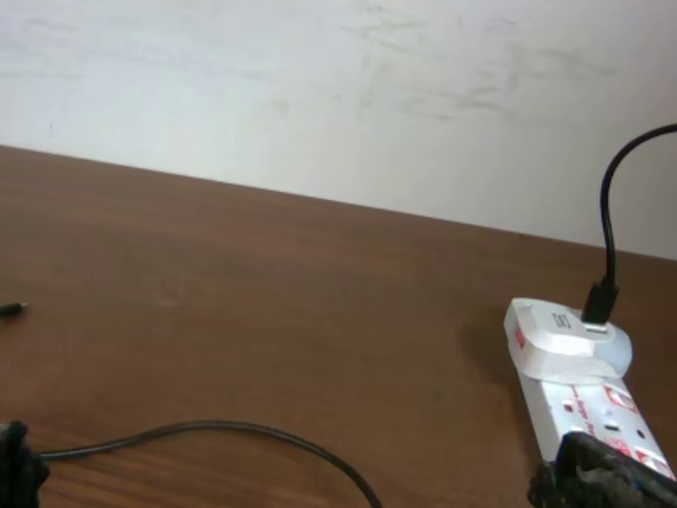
The picture puts the spot at pixel (x=387, y=293) at a depth of 19 in.
How much farther the spot at pixel (x=76, y=150) is than the spot at pixel (x=672, y=350) from the camera: 6 in.
From where the picture was taken, the spot at pixel (x=373, y=293) is about 19 in away.
The distance from the spot at pixel (x=294, y=204) to the spot at pixel (x=504, y=296) is 10 in.
distance from the spot at pixel (x=76, y=150) to the spot at pixel (x=387, y=293) is roughly 16 in
The distance between the camera and the spot at pixel (x=479, y=441) comes out to 14 in.
From the spot at pixel (x=479, y=441) to the spot at pixel (x=672, y=350) it is 9 in.
